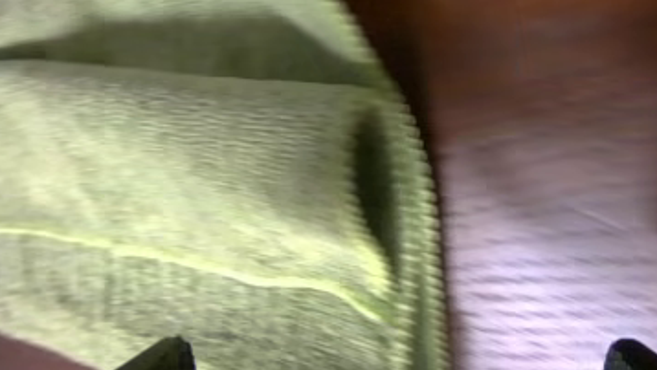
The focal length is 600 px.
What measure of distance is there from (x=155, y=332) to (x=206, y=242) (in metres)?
0.044

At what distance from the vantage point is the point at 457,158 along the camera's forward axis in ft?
0.411

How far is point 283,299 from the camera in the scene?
0.154 metres

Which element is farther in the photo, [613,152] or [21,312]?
[21,312]

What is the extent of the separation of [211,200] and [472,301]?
63 millimetres

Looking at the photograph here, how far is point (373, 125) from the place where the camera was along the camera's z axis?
0.118 m

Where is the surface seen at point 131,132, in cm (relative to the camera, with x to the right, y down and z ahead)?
(-4.5, -1.2, 14.3)

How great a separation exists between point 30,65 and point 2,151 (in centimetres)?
3.1

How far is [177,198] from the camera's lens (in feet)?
0.479

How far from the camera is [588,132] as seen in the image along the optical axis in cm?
10.8

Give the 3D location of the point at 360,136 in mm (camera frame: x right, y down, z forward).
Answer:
(7, -10, 116)

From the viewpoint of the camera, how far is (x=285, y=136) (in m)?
0.117

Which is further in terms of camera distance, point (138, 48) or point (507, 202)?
point (138, 48)

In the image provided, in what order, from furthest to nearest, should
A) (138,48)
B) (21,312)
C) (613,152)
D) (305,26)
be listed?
(21,312) → (138,48) → (305,26) → (613,152)

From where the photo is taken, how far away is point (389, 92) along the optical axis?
0.403ft

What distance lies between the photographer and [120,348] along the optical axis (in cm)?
19.2

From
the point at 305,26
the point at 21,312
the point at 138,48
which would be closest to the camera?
the point at 305,26

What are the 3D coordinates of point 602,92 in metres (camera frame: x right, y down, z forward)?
(0.051, -0.017, 0.105)

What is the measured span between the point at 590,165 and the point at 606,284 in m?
0.025

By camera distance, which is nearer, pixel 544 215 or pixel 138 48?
pixel 544 215

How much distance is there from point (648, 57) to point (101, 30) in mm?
139

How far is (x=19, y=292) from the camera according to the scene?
0.222 m

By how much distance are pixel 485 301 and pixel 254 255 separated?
55 mm
